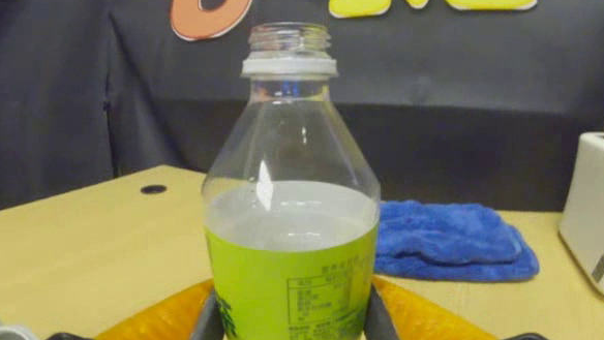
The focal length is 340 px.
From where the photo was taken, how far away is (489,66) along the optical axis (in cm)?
41.0

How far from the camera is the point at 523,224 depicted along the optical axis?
42.2cm

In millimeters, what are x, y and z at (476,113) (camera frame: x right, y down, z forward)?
(257, -89, 437)

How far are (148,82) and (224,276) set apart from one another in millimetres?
895

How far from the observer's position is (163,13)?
0.798m

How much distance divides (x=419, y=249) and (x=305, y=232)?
11.73 inches

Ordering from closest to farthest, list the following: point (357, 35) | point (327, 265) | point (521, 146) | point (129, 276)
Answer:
point (327, 265), point (129, 276), point (521, 146), point (357, 35)

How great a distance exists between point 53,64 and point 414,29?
99.4cm

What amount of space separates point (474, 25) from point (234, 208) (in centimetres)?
48.3

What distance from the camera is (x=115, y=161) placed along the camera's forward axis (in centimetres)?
99.7

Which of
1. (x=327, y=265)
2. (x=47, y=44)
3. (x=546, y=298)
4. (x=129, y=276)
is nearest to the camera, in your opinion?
(x=327, y=265)

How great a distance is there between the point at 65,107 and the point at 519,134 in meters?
1.137

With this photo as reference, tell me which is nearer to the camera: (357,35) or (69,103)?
(357,35)

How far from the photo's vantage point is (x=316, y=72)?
0.348ft

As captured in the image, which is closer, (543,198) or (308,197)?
(308,197)

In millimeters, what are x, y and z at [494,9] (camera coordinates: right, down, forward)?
(291, -260, 380)

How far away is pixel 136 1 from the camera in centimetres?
85.0

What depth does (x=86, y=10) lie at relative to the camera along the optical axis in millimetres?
812

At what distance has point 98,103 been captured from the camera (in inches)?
36.49

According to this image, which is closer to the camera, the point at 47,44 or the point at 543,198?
the point at 543,198

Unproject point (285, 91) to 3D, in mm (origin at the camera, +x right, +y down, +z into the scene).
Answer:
(-5, -29, 106)

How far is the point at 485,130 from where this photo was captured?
1.437 ft

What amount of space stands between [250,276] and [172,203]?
51.9 centimetres
